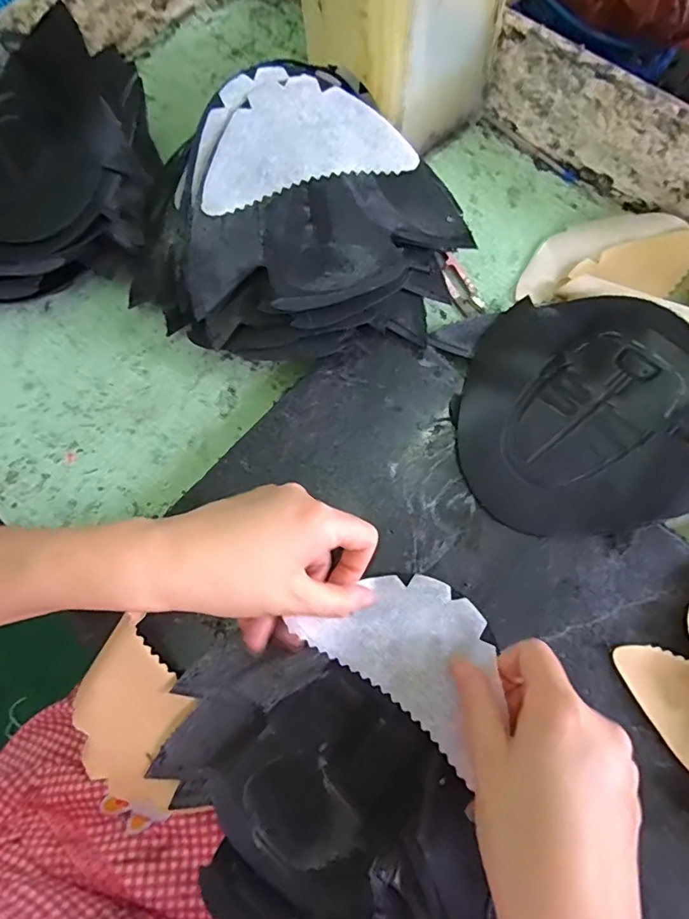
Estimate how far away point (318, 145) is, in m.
0.35
